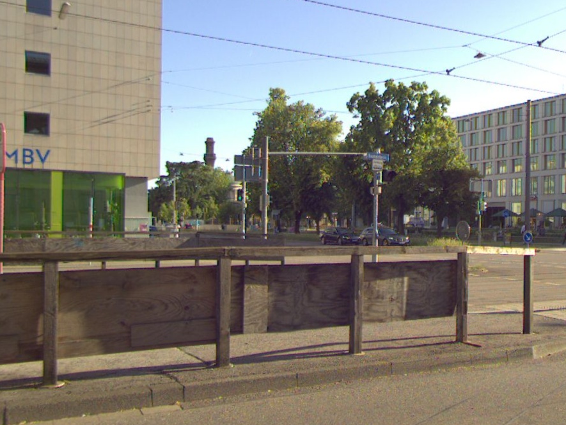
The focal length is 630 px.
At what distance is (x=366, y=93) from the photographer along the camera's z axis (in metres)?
65.0

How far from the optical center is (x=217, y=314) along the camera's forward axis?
579 centimetres

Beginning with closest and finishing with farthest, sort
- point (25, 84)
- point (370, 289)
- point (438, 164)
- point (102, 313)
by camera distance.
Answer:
point (102, 313)
point (370, 289)
point (25, 84)
point (438, 164)

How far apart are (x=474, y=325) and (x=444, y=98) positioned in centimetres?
6157

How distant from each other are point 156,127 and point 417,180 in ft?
95.7

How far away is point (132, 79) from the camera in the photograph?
130ft

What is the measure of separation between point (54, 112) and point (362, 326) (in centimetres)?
3369

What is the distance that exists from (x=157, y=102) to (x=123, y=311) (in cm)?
3612

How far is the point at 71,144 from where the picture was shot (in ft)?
126

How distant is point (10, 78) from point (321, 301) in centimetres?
3528

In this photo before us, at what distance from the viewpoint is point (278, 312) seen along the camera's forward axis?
616 centimetres

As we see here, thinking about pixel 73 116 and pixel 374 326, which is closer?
pixel 374 326

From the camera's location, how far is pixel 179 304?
226 inches

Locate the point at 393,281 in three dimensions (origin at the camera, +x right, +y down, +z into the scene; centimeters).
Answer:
(119, 71, 670)

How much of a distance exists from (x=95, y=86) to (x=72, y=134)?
121 inches

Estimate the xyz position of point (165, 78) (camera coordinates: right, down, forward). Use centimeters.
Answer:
(-718, -804, 4059)

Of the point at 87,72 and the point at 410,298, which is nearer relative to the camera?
the point at 410,298

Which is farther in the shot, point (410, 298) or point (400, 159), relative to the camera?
point (400, 159)

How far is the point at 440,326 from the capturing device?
778 centimetres

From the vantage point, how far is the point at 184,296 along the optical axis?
575 centimetres

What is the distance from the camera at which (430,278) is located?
6943mm

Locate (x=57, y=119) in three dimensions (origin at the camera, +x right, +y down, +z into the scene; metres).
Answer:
(-12.81, -5.14, 38.04)

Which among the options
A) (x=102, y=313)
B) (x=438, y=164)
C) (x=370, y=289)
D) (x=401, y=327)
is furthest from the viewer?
(x=438, y=164)
